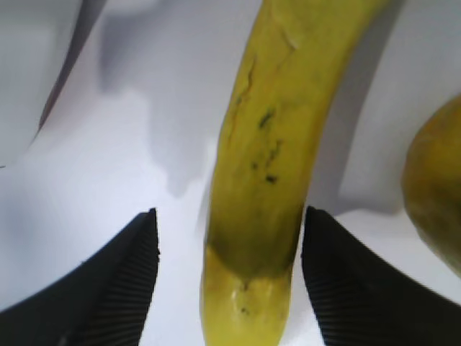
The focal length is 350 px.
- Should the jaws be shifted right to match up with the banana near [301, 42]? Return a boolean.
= True
